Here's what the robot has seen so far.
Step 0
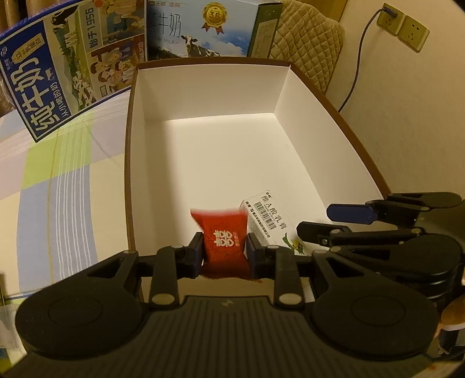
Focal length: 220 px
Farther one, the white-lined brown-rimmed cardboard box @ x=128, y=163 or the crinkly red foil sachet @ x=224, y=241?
the white-lined brown-rimmed cardboard box

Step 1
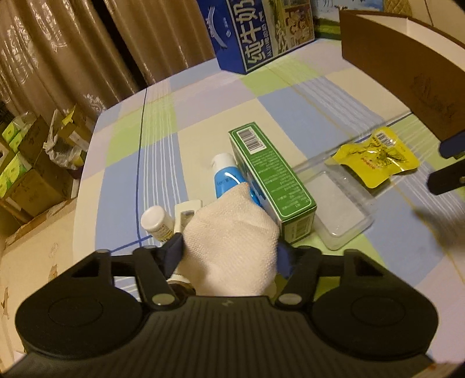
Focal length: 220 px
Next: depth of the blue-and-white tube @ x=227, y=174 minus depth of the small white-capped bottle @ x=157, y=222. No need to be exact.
4 centimetres

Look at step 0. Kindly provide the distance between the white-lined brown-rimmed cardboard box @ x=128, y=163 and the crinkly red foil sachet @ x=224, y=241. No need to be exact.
10 centimetres

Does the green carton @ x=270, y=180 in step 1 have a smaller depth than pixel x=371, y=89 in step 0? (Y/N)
Y

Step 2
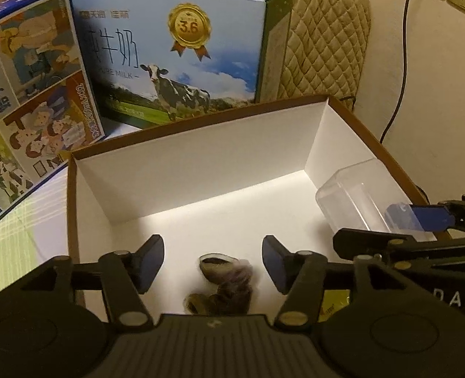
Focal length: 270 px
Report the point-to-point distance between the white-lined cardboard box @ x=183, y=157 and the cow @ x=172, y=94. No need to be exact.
10 centimetres

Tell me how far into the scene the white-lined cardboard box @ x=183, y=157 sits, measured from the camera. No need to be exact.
24 centimetres

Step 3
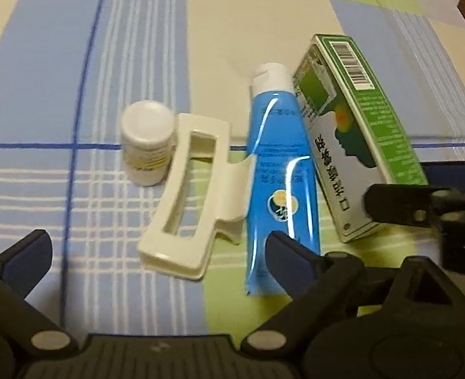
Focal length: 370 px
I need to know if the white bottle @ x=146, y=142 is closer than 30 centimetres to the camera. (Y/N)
Y

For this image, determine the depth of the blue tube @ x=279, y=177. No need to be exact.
21 centimetres

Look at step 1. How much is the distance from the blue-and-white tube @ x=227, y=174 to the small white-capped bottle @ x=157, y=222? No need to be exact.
9 centimetres

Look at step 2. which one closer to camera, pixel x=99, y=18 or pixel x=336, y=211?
pixel x=336, y=211

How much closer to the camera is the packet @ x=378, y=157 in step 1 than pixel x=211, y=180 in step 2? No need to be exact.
8 centimetres

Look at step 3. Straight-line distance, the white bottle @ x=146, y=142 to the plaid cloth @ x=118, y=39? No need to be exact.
12 centimetres

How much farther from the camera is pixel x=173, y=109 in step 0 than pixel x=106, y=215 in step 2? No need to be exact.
8 centimetres

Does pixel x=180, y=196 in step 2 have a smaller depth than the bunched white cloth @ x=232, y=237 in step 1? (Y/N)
N

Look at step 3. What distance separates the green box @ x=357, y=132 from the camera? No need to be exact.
19 centimetres

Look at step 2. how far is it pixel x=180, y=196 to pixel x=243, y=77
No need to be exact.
13 centimetres

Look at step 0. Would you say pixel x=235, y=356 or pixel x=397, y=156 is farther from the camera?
pixel x=397, y=156

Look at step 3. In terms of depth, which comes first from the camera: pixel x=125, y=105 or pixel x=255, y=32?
pixel x=125, y=105

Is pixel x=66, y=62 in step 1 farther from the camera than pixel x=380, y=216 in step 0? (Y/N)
Y

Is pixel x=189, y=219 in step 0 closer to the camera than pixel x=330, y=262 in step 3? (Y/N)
N

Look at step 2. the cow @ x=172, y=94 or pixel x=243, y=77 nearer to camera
pixel x=243, y=77

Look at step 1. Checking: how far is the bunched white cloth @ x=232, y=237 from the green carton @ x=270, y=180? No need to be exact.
6 centimetres

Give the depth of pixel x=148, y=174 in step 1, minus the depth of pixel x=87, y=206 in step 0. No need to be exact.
5 centimetres

